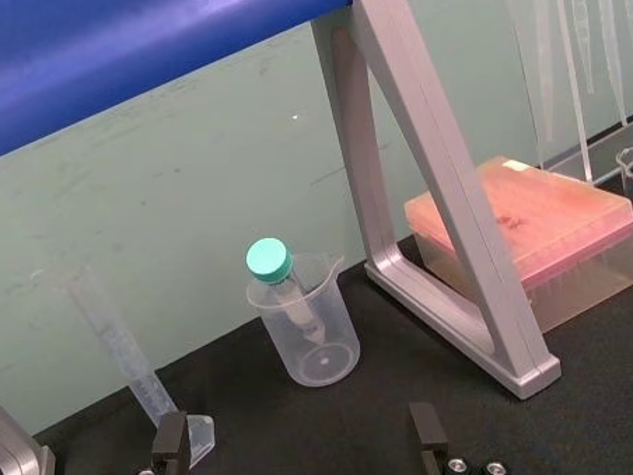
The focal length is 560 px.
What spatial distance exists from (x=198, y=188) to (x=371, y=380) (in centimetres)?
39.6

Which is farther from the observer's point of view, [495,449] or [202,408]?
[202,408]

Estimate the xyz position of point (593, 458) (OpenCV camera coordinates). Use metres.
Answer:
(0.116, 0.093, 0.243)

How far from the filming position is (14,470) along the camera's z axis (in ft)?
1.178

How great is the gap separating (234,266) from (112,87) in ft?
1.634

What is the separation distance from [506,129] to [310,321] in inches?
22.20

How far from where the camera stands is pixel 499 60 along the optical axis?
72.8 centimetres

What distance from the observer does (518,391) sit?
0.912 ft

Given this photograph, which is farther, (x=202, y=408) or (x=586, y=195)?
(x=202, y=408)

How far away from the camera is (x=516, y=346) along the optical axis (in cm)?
26.8

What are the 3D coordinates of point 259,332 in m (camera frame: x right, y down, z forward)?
(-0.043, 0.071, 0.419)

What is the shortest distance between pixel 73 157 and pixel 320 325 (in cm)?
41.6

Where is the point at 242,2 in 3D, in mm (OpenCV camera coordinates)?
(-32, -101, 234)

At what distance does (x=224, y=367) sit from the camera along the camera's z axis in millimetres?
395

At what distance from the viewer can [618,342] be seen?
0.286m

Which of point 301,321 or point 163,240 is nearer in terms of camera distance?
point 301,321

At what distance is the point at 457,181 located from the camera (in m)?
0.247

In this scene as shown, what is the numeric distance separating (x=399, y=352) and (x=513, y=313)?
0.098 metres

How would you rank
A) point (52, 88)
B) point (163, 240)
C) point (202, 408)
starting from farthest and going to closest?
point (163, 240) → point (202, 408) → point (52, 88)

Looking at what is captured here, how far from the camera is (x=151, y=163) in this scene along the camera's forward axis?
24.77 inches

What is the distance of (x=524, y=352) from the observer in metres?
0.270

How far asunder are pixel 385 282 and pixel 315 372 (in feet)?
0.266

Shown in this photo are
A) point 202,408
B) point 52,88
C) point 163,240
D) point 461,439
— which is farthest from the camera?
point 163,240
